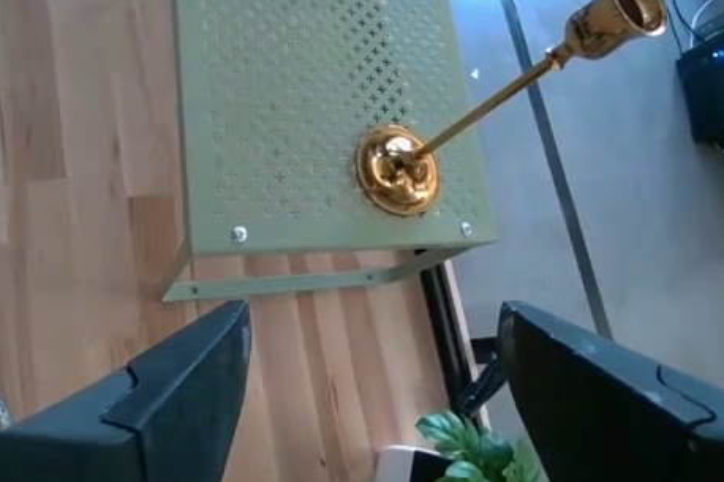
1. One statement says the potted plant is right of the image centre; another says it is left. Which should be rejected, the second or the first?
the second
2. If the potted plant were pushed directly away from the centre of the photo, which way would it move in the image, right or left?
right
